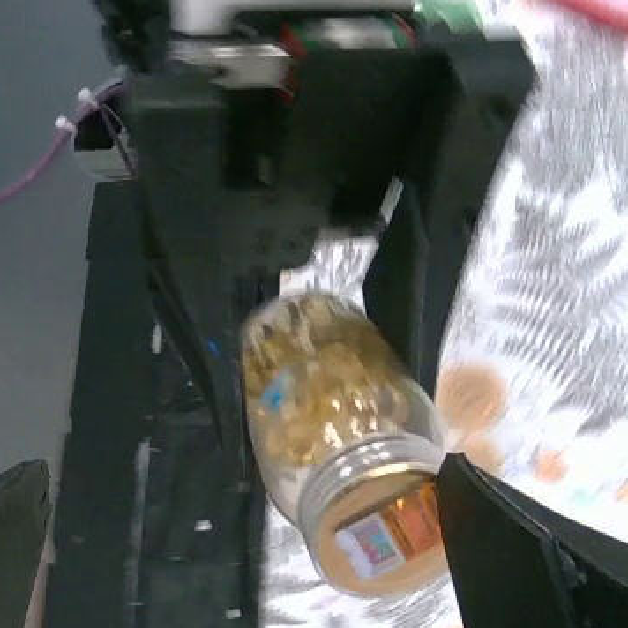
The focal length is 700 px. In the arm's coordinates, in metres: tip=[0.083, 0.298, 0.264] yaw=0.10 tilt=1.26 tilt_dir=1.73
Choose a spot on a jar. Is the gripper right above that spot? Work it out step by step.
Jar: at (346, 431)
Where the gripper would land: (269, 507)
Offset right in the image ≈ 0.022 m
Offset up in the image ≈ 0.015 m
Image right, in the arm's axes = (cos(yaw), sin(yaw)) = (cos(0.10), sin(0.10)) = (0.995, 0.100)
Image up, in the arm's axes = (-sin(yaw), cos(yaw)) = (-0.100, 0.995)
Move = offset right × image right + offset up × image up = 0.022 × (0.995, 0.100) + 0.015 × (-0.100, 0.995) = (0.020, 0.017) m
New position = tip + move = (0.083, 0.298) + (0.020, 0.017) = (0.103, 0.315) m
Length of the move = √(0.020² + 0.017²) = 0.026 m
Lined up (within 0.02 m)? 0.026 ≥ 0.02, so no
